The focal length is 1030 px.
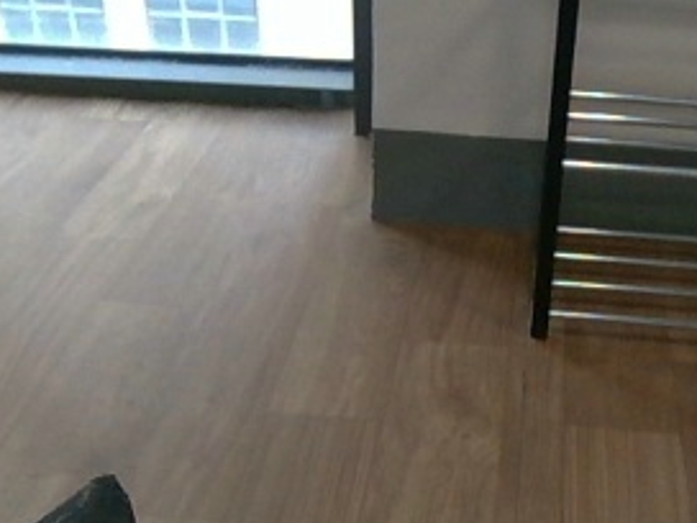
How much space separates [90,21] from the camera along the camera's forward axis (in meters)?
1.782

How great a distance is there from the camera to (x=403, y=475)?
2.711 ft

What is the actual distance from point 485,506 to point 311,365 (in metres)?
0.240

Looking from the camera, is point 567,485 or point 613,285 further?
point 613,285

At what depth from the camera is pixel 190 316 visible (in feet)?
3.423

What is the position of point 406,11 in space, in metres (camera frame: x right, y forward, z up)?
(0.062, 1.070, 0.259)

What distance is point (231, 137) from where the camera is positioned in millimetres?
1411

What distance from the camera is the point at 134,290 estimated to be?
3.587ft

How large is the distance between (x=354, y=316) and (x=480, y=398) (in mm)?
178

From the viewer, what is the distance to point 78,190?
1.300 meters

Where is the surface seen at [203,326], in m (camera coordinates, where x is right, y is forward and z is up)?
(-0.141, 1.028, -0.065)

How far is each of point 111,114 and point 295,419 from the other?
0.755m

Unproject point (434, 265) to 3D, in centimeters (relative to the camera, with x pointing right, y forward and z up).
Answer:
(9.4, 109.8, -0.5)

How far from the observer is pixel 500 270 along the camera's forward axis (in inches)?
42.70

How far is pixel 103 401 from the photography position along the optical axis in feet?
3.063

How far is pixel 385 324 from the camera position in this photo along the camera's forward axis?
1008mm

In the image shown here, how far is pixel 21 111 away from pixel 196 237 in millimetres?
488

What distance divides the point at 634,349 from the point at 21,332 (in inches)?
23.56

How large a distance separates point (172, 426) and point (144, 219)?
0.389 metres
